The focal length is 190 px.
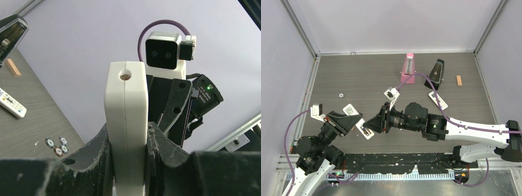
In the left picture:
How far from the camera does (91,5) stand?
89.6 cm

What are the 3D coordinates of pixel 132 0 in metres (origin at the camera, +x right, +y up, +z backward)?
(0.010, 0.439, -0.879)

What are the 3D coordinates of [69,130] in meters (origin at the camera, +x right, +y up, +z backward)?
(-0.259, -0.135, -0.828)

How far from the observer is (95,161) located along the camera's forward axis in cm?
7.6

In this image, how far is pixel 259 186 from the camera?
0.100ft

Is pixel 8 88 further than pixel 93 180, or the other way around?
pixel 8 88

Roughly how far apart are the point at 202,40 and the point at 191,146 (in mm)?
476

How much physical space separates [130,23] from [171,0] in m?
0.21

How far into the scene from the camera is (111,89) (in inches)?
3.36

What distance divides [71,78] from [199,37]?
1.994 feet

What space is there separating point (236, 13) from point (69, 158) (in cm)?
98.9

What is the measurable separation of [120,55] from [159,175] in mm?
842

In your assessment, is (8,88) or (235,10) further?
(235,10)

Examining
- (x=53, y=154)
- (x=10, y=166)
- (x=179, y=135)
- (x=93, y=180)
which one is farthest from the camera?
(x=53, y=154)

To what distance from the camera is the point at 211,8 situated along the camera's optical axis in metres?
0.85

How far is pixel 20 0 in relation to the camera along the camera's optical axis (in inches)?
34.35

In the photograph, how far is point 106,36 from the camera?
892 millimetres

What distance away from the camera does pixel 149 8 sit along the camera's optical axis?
0.87 m

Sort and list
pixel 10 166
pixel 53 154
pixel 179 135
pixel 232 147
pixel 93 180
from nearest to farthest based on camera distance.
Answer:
1. pixel 10 166
2. pixel 93 180
3. pixel 179 135
4. pixel 53 154
5. pixel 232 147

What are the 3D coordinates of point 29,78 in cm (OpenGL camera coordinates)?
(-41.5, 8.0, -81.2)

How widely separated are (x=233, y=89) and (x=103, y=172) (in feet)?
2.96

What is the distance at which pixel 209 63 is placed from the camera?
85.5cm
